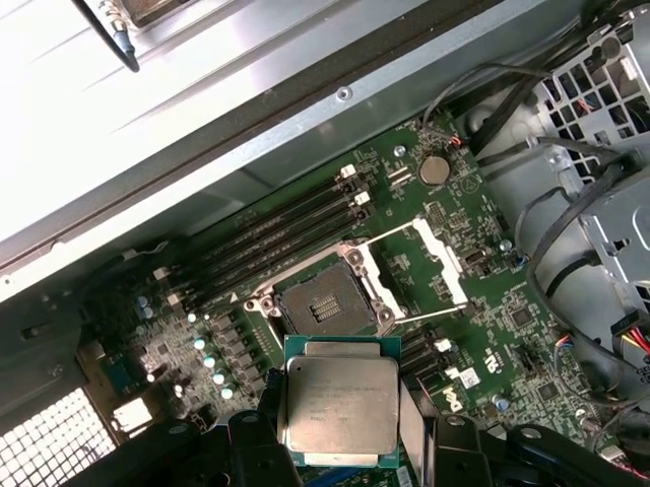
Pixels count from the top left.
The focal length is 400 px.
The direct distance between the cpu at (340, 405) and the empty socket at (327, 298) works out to 0.144 m.
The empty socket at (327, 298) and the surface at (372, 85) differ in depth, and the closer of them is the surface at (372, 85).
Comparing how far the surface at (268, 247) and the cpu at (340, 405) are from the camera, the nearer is the cpu at (340, 405).
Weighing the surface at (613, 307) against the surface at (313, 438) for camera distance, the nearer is the surface at (313, 438).
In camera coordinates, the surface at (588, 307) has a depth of 0.303 m.
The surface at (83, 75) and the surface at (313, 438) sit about 0.325 m from each other.
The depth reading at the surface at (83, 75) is 0.315 m.
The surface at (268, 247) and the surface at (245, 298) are 0.042 m apart.
